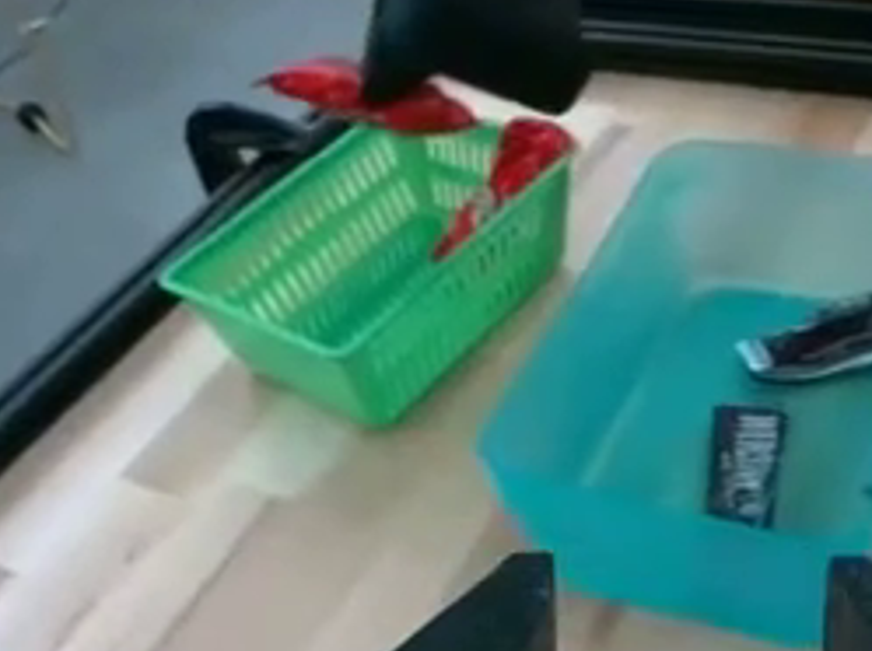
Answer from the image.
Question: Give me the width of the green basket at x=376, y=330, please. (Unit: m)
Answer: 0.148 m.

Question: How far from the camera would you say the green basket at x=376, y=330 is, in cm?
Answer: 41.9 cm.

